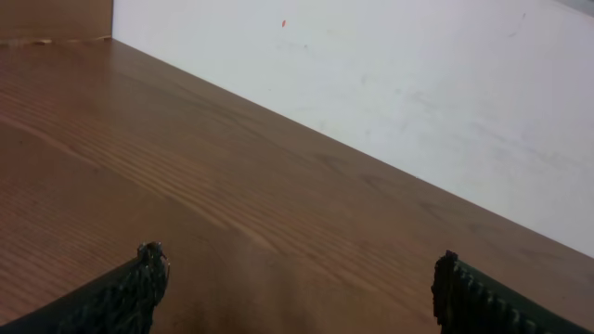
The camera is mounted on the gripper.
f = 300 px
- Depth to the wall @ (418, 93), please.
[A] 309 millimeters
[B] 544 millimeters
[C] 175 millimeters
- [B] 544 millimeters
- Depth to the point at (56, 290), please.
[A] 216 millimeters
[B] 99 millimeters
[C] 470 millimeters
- [A] 216 millimeters
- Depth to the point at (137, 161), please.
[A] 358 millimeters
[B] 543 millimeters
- [A] 358 millimeters
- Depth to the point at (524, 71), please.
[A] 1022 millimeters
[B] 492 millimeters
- [B] 492 millimeters
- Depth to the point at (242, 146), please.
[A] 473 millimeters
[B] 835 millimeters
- [A] 473 millimeters
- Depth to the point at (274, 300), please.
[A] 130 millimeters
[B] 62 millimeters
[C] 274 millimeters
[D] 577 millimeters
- [C] 274 millimeters
